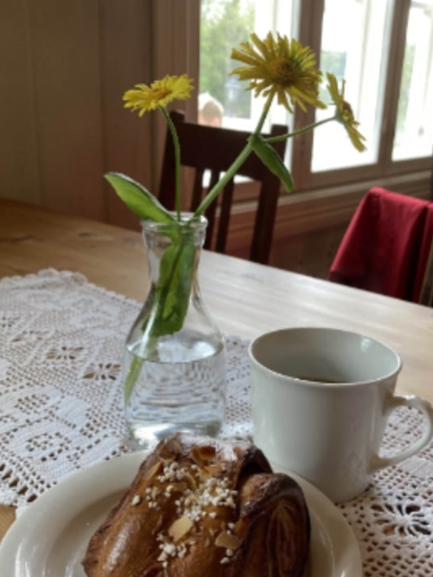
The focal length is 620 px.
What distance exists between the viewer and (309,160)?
2.08 meters

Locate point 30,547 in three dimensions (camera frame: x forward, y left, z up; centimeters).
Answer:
(33, 10, -14)

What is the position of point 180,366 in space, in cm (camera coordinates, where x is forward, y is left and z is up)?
(47, 3, -6)

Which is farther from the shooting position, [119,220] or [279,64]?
[119,220]

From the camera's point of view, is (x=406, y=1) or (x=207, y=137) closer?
(x=207, y=137)

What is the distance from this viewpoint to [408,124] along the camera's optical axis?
8.76ft

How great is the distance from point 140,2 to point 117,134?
0.31 meters

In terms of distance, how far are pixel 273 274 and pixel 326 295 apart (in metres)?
0.10

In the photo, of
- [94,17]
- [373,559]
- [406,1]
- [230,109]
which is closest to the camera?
[373,559]

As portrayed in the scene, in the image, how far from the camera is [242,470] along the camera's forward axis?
32 centimetres

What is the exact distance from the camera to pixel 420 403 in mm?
401

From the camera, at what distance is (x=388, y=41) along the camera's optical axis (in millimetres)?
2306

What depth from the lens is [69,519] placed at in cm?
36

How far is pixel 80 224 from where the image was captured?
1.16 metres

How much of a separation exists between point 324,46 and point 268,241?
1.24 meters

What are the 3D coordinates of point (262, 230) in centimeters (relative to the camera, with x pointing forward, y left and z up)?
(111, -8, 10)

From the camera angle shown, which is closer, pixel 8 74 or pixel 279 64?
pixel 279 64

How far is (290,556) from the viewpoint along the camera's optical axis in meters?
0.30

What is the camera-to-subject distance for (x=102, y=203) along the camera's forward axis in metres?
1.59

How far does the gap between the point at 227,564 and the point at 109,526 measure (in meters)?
0.08

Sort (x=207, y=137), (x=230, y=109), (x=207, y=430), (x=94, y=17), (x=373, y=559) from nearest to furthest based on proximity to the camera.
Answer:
1. (x=373, y=559)
2. (x=207, y=430)
3. (x=207, y=137)
4. (x=94, y=17)
5. (x=230, y=109)

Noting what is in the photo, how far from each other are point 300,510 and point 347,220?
206 centimetres

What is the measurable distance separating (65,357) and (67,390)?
0.08m
